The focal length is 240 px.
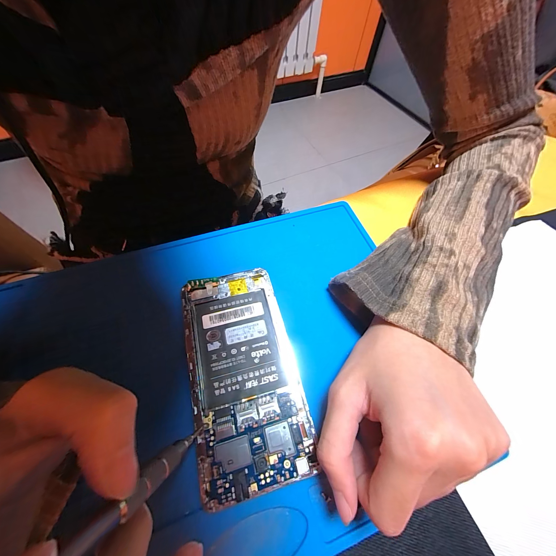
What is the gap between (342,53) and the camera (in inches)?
69.37

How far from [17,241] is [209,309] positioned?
566 millimetres

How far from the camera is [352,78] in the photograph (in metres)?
1.86

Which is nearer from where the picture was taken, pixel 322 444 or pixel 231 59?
pixel 322 444

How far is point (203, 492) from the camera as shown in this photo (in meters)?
0.13

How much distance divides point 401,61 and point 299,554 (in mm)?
2338

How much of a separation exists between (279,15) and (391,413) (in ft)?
0.78

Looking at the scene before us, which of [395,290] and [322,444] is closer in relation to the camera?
[322,444]

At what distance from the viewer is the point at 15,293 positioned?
187 mm

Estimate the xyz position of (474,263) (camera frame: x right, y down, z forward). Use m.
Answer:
(0.141, -0.010, 0.172)

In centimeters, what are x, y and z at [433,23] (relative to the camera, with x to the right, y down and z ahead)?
(11.1, -18.1, 17.0)

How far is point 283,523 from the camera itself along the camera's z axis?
0.13m

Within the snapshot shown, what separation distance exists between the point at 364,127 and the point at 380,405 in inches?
81.79

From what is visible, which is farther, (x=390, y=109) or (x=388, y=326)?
(x=390, y=109)

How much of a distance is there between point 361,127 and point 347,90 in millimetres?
363

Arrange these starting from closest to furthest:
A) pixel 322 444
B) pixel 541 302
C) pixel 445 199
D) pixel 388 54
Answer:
1. pixel 322 444
2. pixel 445 199
3. pixel 541 302
4. pixel 388 54

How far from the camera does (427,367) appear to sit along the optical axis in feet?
0.41

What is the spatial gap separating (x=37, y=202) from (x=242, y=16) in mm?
1809

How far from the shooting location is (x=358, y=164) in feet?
5.25

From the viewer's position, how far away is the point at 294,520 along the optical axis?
132 mm

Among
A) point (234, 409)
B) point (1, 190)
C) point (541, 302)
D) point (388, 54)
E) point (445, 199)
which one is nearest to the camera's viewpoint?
point (234, 409)

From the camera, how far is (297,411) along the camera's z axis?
0.15 metres

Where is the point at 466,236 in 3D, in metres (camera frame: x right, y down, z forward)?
(0.139, -0.030, 0.176)
